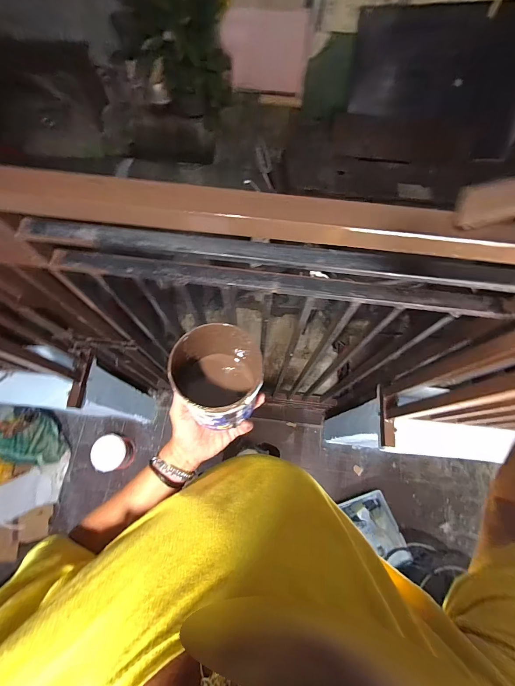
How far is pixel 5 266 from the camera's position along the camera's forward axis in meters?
0.62

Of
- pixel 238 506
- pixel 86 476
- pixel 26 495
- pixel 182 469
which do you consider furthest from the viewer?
pixel 86 476

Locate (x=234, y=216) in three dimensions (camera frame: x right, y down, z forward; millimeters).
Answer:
(-35, -188, 449)

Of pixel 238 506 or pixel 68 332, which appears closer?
pixel 238 506

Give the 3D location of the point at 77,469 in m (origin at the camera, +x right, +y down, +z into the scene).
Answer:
(-1.030, 0.725, 1.725)

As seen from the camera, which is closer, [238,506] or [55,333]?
[238,506]

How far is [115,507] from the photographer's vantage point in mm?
405

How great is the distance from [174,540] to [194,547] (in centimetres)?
2.1

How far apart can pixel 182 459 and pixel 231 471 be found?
0.269ft

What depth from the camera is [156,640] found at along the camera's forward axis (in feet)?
0.60

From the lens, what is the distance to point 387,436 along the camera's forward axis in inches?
40.24

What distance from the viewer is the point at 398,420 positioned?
101.7cm

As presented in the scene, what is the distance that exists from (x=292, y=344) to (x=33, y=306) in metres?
1.53

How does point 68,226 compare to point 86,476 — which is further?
point 86,476

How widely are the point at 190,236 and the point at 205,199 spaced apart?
0.214ft

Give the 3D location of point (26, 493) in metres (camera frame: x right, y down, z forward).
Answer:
(-1.210, 0.792, 1.583)

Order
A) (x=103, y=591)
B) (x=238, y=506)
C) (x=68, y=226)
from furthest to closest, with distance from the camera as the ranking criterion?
(x=68, y=226)
(x=238, y=506)
(x=103, y=591)

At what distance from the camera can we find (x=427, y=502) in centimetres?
175.4

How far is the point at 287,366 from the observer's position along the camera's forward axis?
80.34 inches

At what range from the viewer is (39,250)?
21.61 inches

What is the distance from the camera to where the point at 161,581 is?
0.746 feet

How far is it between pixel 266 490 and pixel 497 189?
413 mm

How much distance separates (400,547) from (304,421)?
82.0cm
